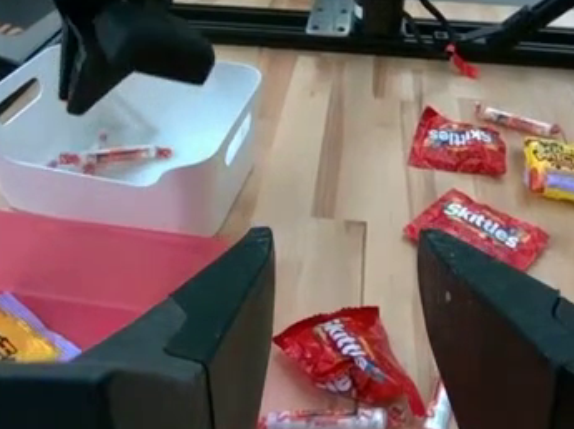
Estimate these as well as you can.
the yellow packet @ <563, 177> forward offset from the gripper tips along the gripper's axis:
0.311 m
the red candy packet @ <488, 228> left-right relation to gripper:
Right
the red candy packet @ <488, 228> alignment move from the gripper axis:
0.130 m right and 0.133 m down
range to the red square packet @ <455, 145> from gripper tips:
0.388 m
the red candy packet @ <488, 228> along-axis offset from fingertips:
0.264 m
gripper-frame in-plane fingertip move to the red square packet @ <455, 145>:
0.126 m right and 0.098 m down
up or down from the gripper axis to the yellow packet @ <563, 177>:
Down
